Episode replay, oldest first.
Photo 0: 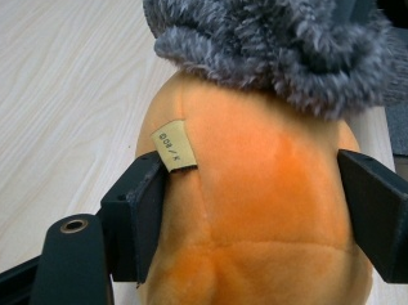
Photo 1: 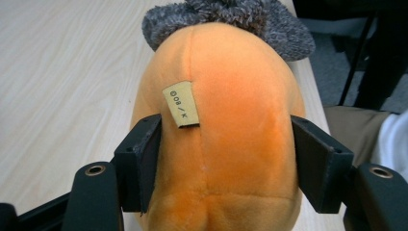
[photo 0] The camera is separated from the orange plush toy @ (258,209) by 77 millimeters.
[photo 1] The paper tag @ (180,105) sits 80 millimeters from the camera.
